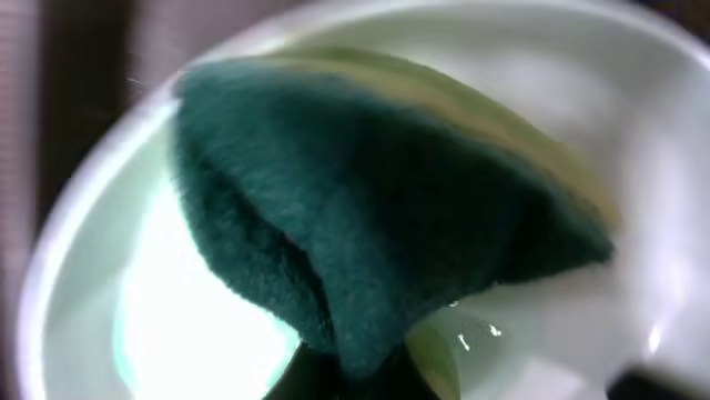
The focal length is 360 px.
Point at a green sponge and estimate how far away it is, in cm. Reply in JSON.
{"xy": [383, 198], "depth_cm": 8.8}
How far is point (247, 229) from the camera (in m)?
0.087
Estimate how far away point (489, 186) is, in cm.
9.3
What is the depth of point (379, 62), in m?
0.078
